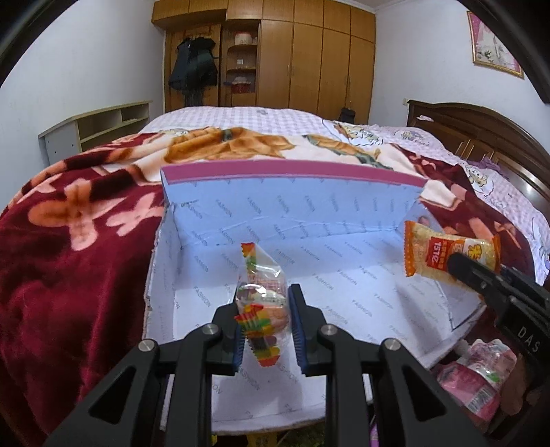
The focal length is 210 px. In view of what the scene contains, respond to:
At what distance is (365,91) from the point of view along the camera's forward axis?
2205 millimetres

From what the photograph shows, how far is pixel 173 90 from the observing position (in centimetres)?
245.9

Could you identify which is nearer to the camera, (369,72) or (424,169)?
(424,169)

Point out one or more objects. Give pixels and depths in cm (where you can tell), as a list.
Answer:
- open pink box [292, 173]: 16.7 cm
- clear candy packet [262, 303]
- red floral blanket [69, 258]

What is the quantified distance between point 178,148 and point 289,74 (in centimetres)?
251.5

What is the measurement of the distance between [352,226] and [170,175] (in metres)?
0.19

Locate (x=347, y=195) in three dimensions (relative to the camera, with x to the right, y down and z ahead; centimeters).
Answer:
(7.9, -3.8, 19.0)

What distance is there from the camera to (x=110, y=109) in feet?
3.13

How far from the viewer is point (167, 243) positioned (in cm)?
16.0

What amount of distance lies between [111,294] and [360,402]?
181 mm

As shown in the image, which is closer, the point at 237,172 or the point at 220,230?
the point at 237,172

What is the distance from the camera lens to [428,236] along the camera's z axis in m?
0.14

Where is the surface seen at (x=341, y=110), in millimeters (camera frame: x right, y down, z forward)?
(1040, -1707, 2397)

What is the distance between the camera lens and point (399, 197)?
19.8 cm

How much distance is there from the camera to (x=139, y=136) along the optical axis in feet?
1.71

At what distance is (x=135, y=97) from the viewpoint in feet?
5.67

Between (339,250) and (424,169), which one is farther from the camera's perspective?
(424,169)

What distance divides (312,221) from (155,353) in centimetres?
18.6
